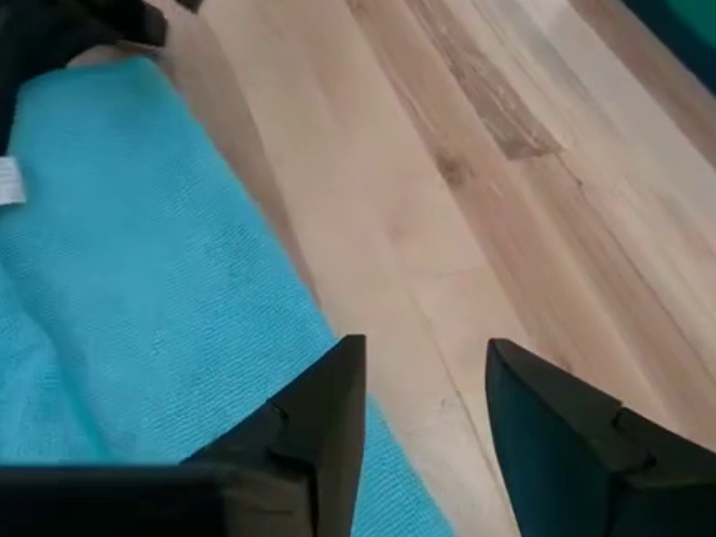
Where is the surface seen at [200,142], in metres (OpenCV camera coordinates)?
(-0.078, -0.063, 0.270)

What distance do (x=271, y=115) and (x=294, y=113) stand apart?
13 millimetres

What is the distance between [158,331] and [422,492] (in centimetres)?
12.5

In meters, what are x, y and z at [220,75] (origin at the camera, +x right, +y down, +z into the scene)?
(-0.079, -0.111, 0.313)

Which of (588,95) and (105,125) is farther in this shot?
(588,95)

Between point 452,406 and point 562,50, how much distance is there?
0.901 ft

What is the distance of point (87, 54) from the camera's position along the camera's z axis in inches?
11.47

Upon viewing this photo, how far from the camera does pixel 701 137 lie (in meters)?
0.339

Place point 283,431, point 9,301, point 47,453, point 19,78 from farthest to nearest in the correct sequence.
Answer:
1. point 19,78
2. point 9,301
3. point 47,453
4. point 283,431

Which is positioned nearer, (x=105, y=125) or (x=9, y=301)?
(x=9, y=301)

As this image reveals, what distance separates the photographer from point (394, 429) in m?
0.216

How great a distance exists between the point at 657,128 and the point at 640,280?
0.411ft

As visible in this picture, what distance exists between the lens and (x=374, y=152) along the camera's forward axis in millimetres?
296

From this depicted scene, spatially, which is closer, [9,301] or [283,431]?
[283,431]

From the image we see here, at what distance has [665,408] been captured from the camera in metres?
0.234

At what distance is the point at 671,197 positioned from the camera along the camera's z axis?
0.306 meters

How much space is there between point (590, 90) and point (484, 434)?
248 millimetres

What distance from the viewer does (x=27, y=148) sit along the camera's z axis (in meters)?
0.256

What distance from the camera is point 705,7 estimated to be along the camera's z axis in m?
0.347

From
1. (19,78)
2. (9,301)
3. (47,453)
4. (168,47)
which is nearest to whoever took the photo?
(47,453)

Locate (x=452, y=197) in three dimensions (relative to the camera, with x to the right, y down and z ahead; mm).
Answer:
(50, -38, 285)

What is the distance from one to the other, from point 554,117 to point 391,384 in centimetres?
20.7

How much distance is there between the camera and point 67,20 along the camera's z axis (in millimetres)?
251
